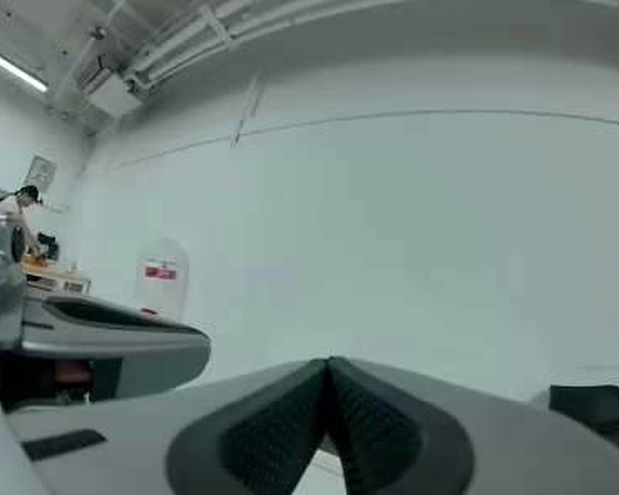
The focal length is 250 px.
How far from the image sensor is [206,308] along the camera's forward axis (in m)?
1.427

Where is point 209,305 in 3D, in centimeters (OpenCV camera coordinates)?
(-57.9, 33.8, 141.9)

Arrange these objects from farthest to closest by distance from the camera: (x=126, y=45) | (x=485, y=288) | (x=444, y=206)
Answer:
(x=126, y=45), (x=444, y=206), (x=485, y=288)

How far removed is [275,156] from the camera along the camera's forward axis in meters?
1.472

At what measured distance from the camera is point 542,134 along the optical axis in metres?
0.806

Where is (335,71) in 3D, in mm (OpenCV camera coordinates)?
(159, -1171, 1449)

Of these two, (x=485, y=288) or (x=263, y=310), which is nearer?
(x=485, y=288)

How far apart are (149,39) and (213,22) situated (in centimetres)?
125.1

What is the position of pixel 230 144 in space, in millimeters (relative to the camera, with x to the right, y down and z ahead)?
(-584, -739, 1715)

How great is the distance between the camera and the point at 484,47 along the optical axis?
39.91 inches

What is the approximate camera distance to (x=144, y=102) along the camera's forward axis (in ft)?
9.324

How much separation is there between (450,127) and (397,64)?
0.600 m

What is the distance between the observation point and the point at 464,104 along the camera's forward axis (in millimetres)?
1011

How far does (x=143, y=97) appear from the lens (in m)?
2.550

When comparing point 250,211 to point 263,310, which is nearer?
point 263,310

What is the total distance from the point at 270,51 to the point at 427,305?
2331 mm

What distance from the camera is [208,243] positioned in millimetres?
1551

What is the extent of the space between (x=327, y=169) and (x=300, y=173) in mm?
161

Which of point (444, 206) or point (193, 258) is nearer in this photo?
point (444, 206)

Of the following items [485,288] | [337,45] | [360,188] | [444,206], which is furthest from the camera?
[337,45]

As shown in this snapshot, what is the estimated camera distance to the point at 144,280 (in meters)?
1.392

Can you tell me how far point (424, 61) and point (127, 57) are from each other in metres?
3.082

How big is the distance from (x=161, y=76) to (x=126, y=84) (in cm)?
71.8
